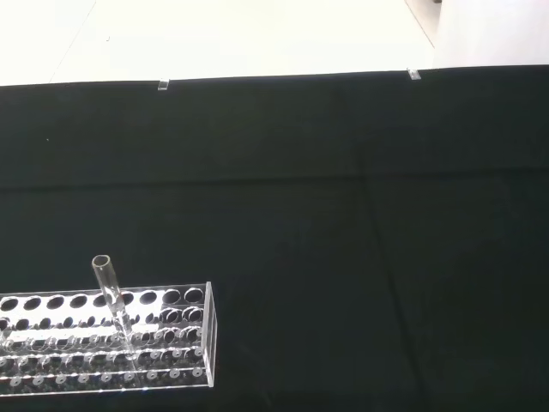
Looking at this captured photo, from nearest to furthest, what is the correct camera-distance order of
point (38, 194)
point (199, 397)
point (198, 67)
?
point (199, 397), point (38, 194), point (198, 67)

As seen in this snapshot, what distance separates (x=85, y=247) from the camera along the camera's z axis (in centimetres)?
69.8

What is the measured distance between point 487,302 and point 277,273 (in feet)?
0.827

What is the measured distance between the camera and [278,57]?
261.1 cm

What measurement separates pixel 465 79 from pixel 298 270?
607mm

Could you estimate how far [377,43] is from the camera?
8.935 ft

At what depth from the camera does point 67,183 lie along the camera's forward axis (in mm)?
801

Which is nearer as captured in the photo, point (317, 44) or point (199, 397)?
point (199, 397)

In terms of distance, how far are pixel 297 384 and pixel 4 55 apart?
265.2 cm

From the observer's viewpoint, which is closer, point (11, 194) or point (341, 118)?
point (11, 194)

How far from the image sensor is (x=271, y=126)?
3.014 ft

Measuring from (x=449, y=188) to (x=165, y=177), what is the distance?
1.409ft

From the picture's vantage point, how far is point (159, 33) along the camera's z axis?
9.262ft

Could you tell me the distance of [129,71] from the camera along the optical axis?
2.499m

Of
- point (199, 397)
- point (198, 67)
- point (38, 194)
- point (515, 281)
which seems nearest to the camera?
point (199, 397)

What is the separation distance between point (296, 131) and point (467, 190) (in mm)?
296

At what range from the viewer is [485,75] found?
41.25 inches

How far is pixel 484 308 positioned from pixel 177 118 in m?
0.598

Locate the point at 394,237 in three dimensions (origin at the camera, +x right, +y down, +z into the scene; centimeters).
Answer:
(15.8, 4.1, 70.7)

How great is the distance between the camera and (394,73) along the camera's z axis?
1.060 metres

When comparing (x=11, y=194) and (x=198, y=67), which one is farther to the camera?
(x=198, y=67)

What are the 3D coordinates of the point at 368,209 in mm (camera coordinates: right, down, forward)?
(131, 3, 751)

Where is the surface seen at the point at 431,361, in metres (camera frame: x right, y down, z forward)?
(0.166, 0.166, 0.565)
